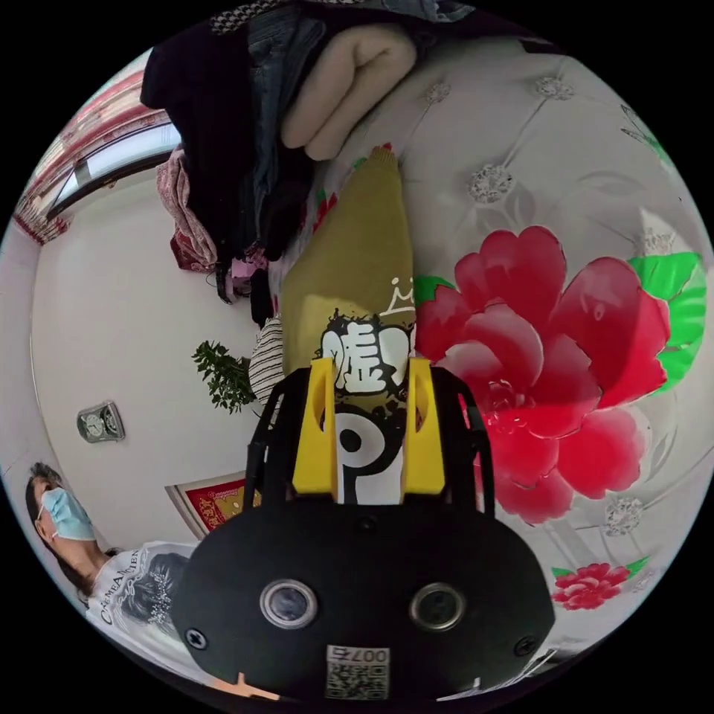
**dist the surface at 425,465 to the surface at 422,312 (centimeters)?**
Approximately 12.4 cm

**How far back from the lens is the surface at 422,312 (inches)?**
Approximately 6.2 in

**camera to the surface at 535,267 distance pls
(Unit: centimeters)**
Approximately 7.8 cm

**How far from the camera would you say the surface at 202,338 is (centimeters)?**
Approximately 109.0 cm

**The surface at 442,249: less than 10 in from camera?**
Yep

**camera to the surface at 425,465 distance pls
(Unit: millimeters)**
Approximately 63 mm

